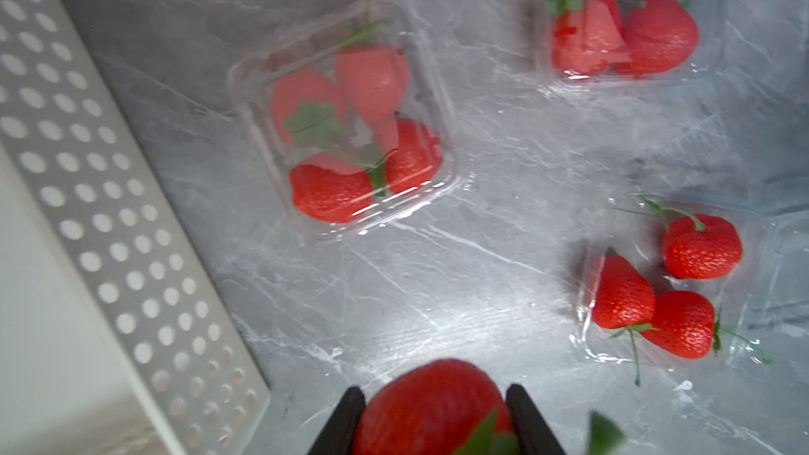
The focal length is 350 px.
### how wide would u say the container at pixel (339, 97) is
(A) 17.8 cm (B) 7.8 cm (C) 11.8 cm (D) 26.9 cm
(C)

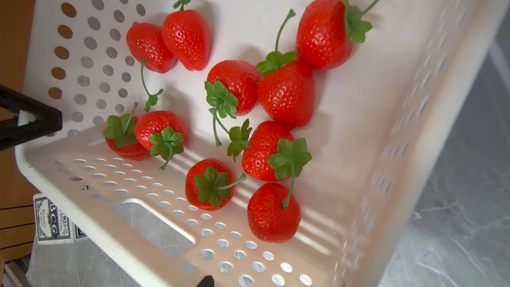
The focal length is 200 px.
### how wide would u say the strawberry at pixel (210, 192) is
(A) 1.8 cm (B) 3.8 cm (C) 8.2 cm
(B)

